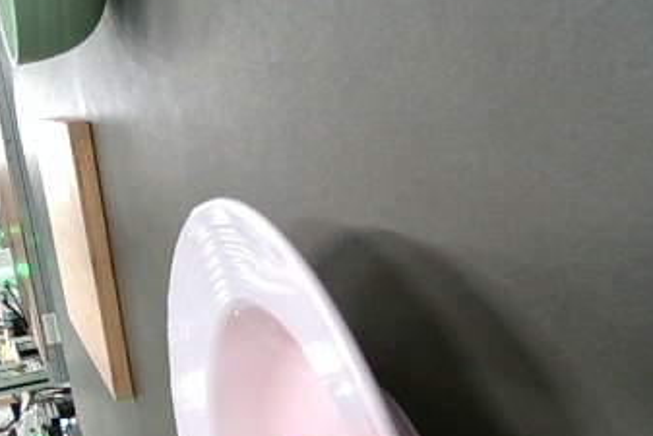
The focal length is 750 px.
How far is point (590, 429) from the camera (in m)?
0.143
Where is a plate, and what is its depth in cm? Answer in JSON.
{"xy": [272, 374], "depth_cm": 25.6}
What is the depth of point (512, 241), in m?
0.153
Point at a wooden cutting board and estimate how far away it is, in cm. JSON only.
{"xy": [66, 142], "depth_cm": 58.4}
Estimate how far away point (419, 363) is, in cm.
19.5
